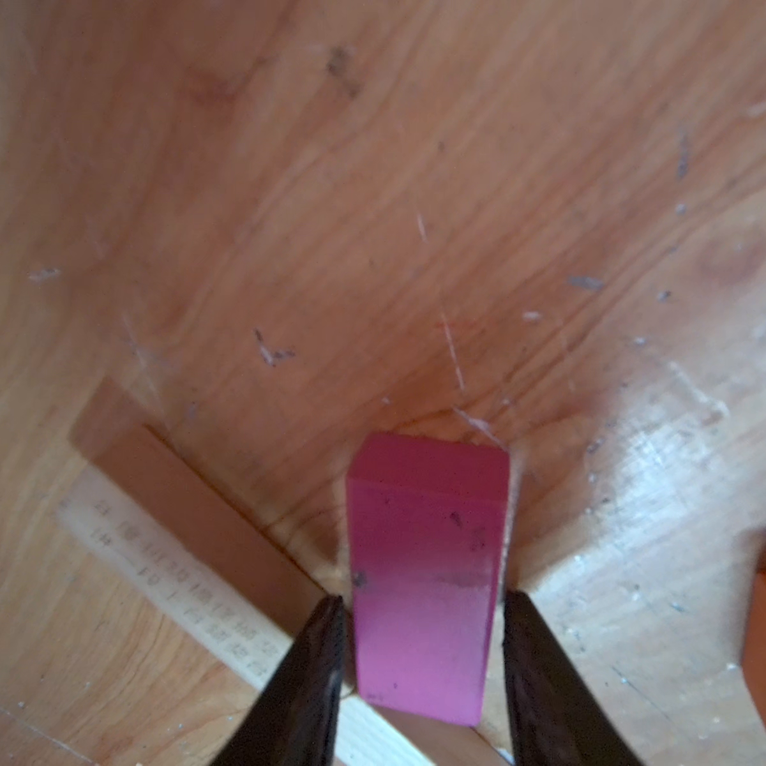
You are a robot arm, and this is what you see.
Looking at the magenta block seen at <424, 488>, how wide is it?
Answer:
2.8 centimetres
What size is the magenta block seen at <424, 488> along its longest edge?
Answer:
6.0 centimetres
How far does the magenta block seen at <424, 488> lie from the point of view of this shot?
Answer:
7.4 centimetres
